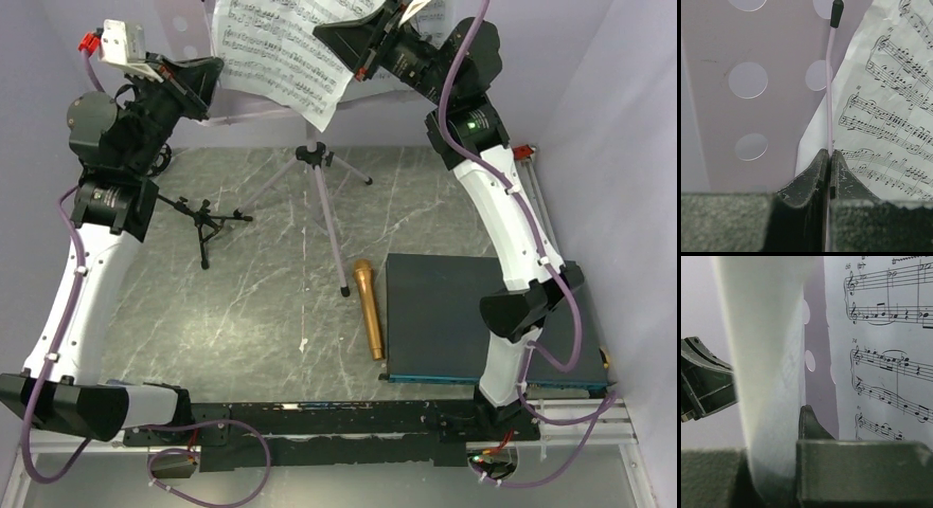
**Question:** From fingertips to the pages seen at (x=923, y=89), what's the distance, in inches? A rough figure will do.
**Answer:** 4 inches

